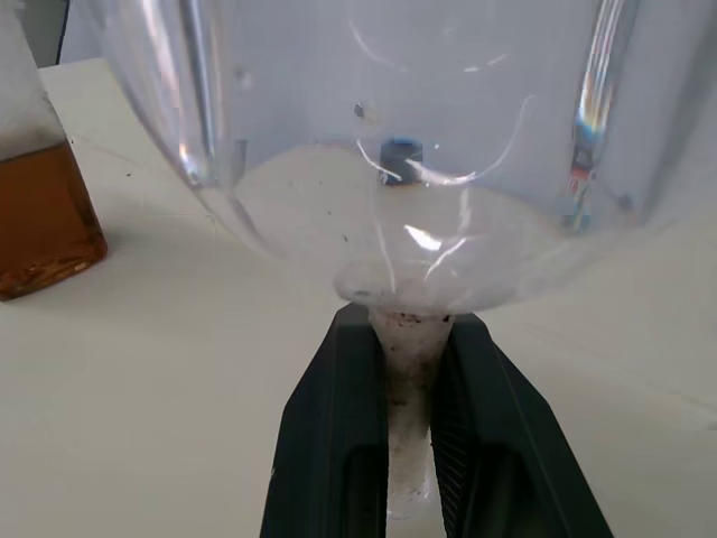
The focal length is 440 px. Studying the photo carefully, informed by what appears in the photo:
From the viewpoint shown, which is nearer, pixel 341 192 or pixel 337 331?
pixel 337 331

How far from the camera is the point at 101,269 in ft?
0.69

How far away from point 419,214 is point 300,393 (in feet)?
0.15

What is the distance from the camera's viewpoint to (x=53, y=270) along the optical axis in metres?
0.21

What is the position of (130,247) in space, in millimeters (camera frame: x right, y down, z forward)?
(-114, -11, 225)

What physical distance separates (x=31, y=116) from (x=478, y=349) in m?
0.23

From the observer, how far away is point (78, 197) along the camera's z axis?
0.22 meters

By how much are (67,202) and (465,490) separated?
0.22 metres

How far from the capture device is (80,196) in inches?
8.51

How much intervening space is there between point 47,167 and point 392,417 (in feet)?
0.69

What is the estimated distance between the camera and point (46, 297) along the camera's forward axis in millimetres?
198

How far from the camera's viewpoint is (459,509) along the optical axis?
0.07 metres

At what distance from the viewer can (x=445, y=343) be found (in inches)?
2.87

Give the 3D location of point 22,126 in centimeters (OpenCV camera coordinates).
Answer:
(-14.8, -6.4, 19.7)

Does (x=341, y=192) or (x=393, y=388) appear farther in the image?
(x=341, y=192)

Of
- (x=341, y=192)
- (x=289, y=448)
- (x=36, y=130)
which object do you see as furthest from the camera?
(x=36, y=130)

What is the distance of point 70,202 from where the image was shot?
213 millimetres

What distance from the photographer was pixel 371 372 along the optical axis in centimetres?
6.5

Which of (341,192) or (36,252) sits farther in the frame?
(36,252)

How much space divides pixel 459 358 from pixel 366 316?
0.02m

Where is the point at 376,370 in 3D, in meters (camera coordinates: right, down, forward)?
(0.004, 0.015, 0.067)

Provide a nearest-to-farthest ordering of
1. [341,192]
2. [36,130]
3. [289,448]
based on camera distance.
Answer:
[289,448] < [341,192] < [36,130]

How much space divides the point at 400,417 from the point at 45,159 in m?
0.21
